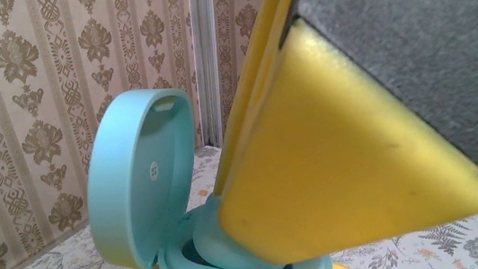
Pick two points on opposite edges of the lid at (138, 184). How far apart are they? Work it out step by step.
True span: about 3.6 cm
Edge pixels: (128, 266), (151, 90)
Span in pixels = sqrt((151 - 128)^2 + (266 - 90)^2) = 177 px
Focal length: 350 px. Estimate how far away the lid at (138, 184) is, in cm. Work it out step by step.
Depth = focal length * true span / span in pixels = 350 * 3.6 / 177 = 7.1 cm
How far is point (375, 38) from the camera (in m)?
0.040
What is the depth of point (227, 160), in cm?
8.5
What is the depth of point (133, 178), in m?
0.069
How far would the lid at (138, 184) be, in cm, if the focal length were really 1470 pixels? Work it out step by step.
Depth = focal length * true span / span in pixels = 1470 * 3.6 / 177 = 29.9 cm
